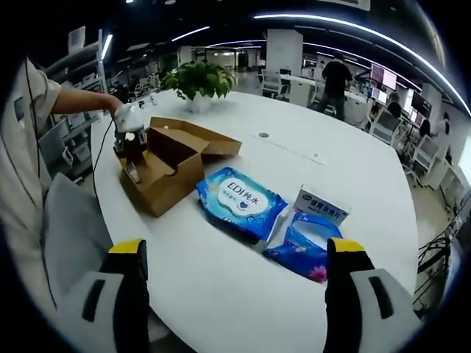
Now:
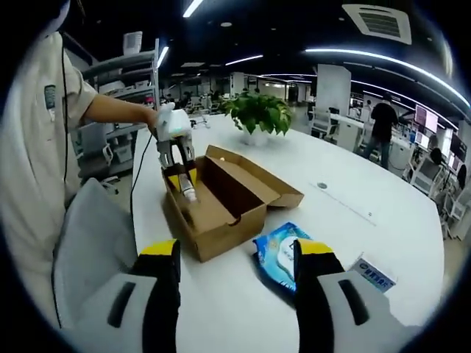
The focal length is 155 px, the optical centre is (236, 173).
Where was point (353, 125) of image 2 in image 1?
[305, 83]
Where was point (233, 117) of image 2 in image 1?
[175, 89]
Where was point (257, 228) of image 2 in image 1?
[199, 177]
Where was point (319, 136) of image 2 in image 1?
[271, 96]
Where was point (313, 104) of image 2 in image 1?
[264, 67]
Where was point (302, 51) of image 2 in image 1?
[251, 18]
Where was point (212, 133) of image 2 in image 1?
[159, 109]
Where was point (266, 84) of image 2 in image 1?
[215, 54]
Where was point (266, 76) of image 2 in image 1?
[214, 46]
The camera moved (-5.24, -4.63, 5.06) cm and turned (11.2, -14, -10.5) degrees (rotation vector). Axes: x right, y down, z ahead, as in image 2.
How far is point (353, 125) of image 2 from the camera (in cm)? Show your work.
In image 1: (305, 83)
Lens distortion: too large to triangulate
Estimated depth ~ 219.6 cm
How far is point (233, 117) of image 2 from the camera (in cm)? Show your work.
In image 1: (175, 89)
Lens distortion: too large to triangulate
Estimated depth ~ 74.8 cm
